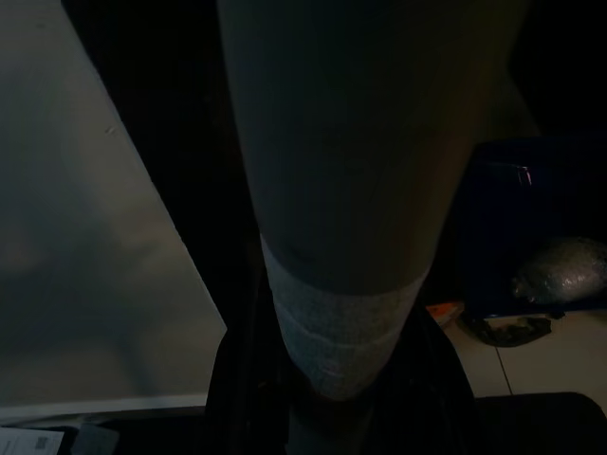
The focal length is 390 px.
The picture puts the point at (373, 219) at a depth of 48 mm.
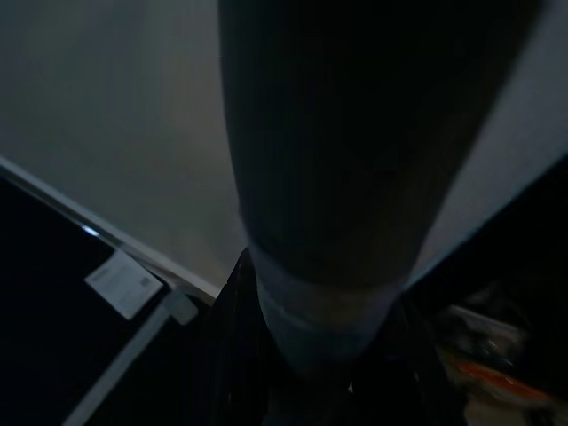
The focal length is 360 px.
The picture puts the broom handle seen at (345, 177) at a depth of 51 mm.
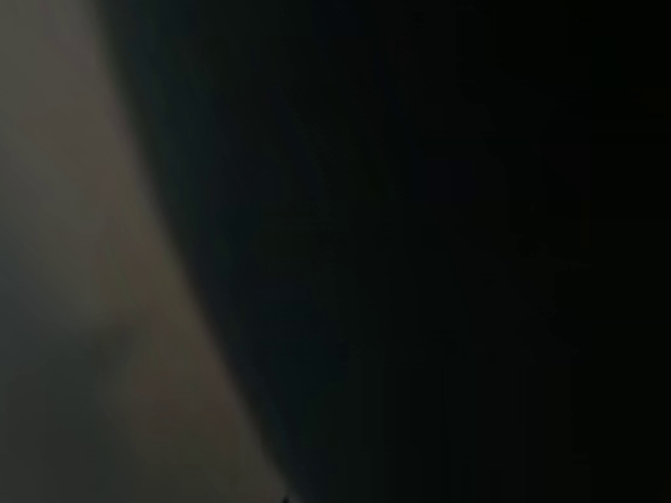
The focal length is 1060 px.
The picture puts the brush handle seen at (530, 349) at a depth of 51 mm.
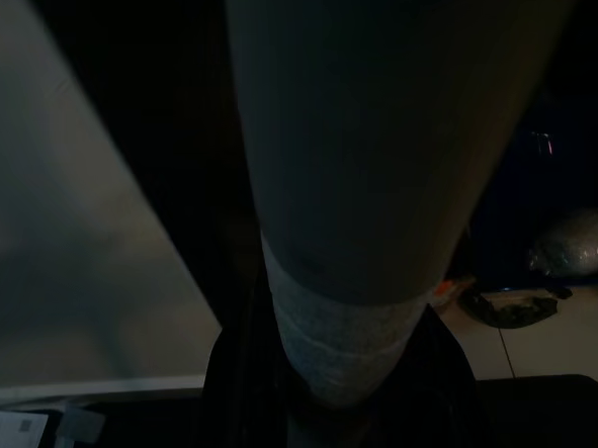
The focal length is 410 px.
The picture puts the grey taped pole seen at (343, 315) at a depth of 55 mm.
